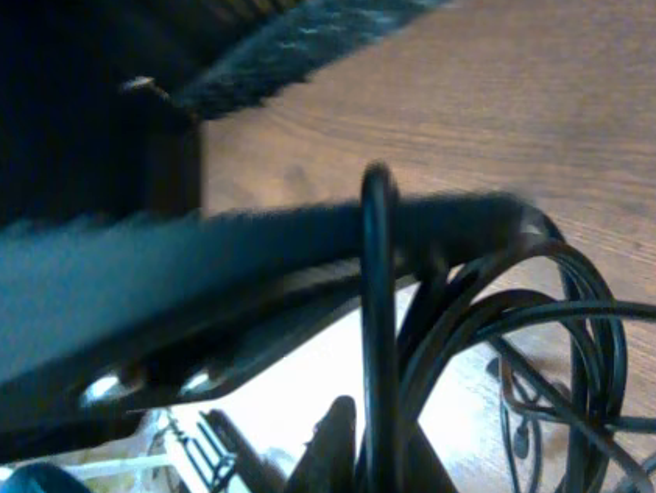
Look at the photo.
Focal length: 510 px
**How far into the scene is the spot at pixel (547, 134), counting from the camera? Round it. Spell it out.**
thirty centimetres

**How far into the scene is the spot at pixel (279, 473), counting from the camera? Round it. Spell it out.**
forty-eight centimetres

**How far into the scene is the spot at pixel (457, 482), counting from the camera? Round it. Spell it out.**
thirty-two centimetres

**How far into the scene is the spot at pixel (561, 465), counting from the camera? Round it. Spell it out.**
twenty-seven centimetres

